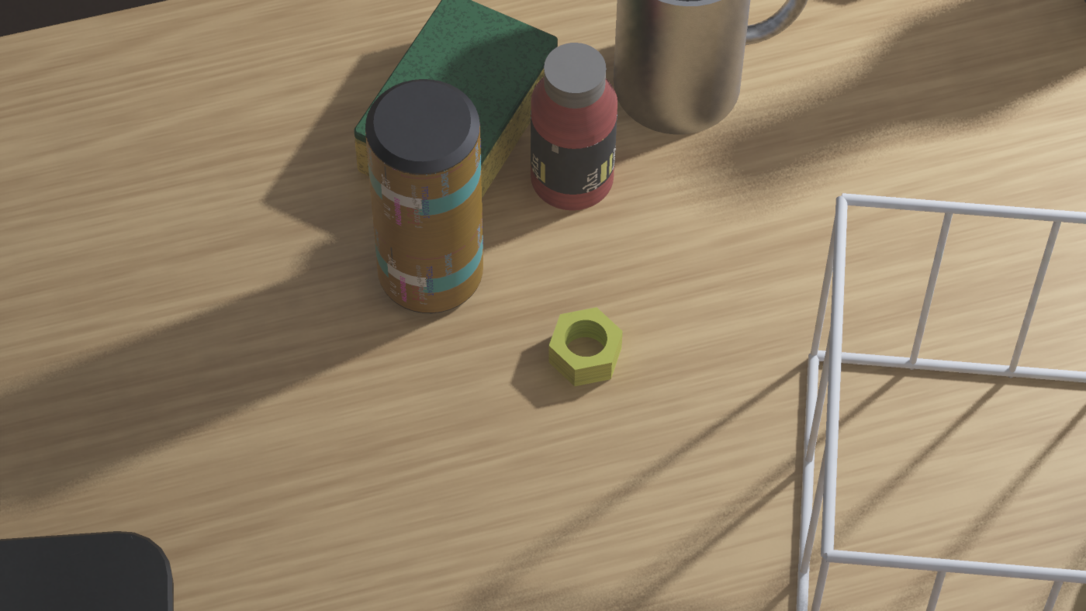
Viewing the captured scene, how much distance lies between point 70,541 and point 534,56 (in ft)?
1.121

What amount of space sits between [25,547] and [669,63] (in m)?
0.394

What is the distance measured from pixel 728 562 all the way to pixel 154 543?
0.271m

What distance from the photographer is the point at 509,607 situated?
130.9cm

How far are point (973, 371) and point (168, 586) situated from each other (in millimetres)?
404

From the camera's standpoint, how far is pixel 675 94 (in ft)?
4.647

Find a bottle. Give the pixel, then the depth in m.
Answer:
(573, 129), 1.363 m

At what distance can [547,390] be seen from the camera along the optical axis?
4.491 feet

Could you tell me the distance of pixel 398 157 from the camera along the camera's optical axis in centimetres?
127.8

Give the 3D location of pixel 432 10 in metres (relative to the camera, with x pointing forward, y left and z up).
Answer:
(1.487, 0.059, 0.157)

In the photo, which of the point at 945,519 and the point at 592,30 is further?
the point at 592,30

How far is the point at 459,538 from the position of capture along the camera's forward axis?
1.328 meters

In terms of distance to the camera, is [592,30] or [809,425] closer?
[809,425]

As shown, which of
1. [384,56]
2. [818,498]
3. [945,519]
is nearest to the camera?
[818,498]

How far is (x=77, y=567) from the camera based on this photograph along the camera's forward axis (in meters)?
1.308

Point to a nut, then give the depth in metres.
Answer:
(590, 329), 1.377 metres

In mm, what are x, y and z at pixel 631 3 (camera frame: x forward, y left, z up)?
(1373, -44, 149)

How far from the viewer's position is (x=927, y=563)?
115.9 centimetres

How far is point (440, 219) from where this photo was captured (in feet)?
4.311
